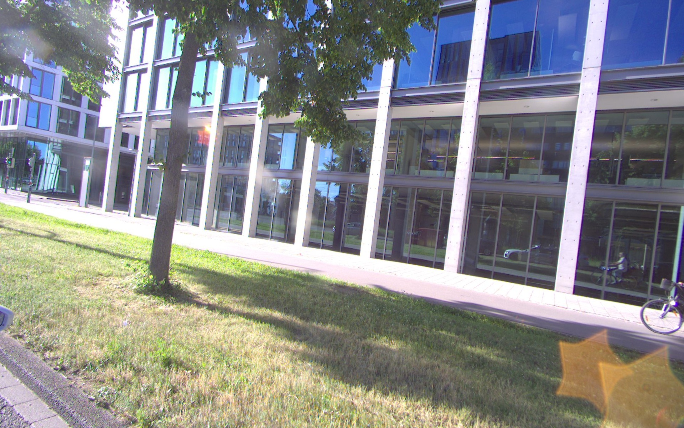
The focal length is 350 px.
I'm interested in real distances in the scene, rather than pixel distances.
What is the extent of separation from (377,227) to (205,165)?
1505cm

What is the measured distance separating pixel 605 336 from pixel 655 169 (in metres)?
19.6

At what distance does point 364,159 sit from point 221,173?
15093 mm

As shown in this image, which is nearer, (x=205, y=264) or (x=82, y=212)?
(x=205, y=264)

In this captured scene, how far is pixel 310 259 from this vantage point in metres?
13.0

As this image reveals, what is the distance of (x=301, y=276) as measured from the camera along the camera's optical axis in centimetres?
904

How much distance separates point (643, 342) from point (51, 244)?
13.0 m

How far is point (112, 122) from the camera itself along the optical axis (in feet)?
90.3

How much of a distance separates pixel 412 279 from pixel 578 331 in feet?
15.4

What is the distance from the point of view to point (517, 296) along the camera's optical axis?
10067 millimetres

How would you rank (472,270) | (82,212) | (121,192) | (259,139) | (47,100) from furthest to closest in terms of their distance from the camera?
(121,192) → (47,100) → (82,212) → (259,139) → (472,270)

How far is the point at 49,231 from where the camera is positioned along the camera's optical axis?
1092 centimetres

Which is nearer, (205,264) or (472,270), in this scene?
(205,264)

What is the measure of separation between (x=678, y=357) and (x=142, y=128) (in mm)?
29382

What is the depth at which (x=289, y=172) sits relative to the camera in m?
20.4

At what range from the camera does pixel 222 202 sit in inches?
923

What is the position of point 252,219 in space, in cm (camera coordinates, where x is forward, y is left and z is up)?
(1936, 503, 19)

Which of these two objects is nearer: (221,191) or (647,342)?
(647,342)

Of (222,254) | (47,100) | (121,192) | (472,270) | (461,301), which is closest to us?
(461,301)

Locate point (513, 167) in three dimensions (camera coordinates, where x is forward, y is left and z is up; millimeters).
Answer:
(22836, -11066, 3486)

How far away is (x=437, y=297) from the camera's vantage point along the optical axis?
28.4ft

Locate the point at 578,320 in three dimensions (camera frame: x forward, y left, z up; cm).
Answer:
(789, -528, -210)

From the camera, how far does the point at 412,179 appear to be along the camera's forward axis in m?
16.5
